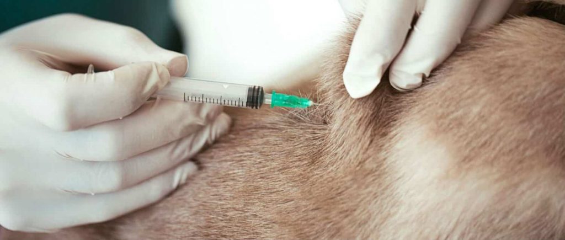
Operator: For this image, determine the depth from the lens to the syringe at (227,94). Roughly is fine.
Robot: ~35cm
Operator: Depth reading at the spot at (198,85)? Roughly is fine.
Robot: ~35cm
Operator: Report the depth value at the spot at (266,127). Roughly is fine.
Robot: ~35cm
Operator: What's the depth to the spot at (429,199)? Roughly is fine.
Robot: ~29cm
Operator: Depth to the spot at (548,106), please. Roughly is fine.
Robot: ~27cm
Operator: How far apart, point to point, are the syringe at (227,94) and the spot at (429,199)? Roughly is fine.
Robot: ~12cm
